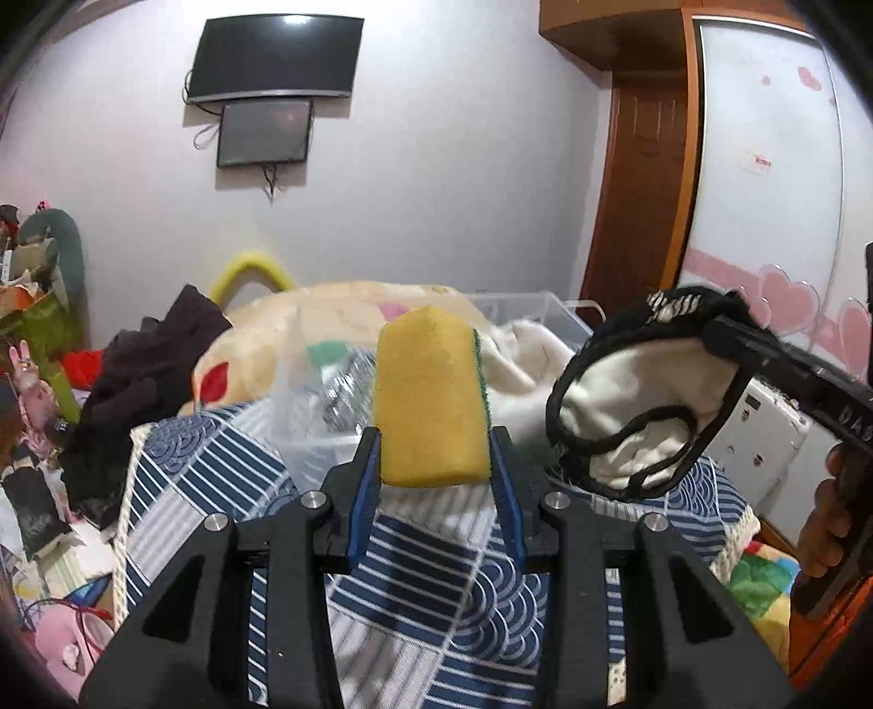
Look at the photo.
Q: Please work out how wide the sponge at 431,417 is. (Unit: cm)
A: 4.0 cm.
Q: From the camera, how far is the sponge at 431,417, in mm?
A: 107 mm.
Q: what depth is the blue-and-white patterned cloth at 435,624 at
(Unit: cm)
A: 14.3 cm.
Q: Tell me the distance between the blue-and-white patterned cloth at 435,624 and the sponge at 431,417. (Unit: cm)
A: 13.7 cm.
